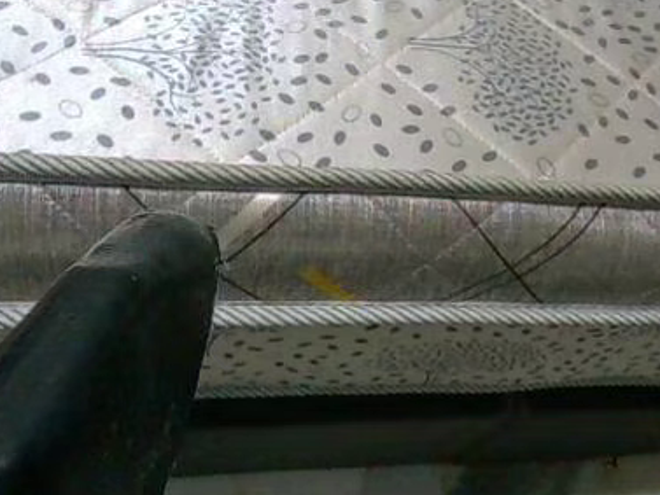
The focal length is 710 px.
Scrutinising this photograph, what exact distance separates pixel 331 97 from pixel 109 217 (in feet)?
0.38

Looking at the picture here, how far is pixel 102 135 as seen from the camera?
1.006ft

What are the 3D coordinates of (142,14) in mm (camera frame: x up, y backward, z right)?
(111, -341, -89)

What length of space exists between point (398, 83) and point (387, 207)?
0.07 metres

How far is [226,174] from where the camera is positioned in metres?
0.31

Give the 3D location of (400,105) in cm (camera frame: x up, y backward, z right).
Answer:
(6.9, -34.2, 3.4)

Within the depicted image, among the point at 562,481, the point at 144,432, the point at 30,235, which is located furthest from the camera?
the point at 562,481

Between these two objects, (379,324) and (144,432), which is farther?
(379,324)

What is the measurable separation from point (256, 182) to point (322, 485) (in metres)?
0.43

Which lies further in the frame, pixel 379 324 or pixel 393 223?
pixel 379 324

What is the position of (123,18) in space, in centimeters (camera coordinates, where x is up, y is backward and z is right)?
(10.8, -33.9, -9.7)

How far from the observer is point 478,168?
1.086ft

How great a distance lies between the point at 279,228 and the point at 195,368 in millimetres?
221

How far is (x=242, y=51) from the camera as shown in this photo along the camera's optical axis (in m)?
0.34

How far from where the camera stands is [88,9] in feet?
1.11

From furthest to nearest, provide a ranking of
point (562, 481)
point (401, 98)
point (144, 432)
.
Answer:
point (562, 481) → point (401, 98) → point (144, 432)

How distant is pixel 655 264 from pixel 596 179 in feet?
0.18

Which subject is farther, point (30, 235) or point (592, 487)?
point (592, 487)

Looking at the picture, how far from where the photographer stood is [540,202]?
0.33m

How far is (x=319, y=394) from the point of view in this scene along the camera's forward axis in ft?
1.59

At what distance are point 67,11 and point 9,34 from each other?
0.090ft

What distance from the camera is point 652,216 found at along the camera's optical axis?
341 mm

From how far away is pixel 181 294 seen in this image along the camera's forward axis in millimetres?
87
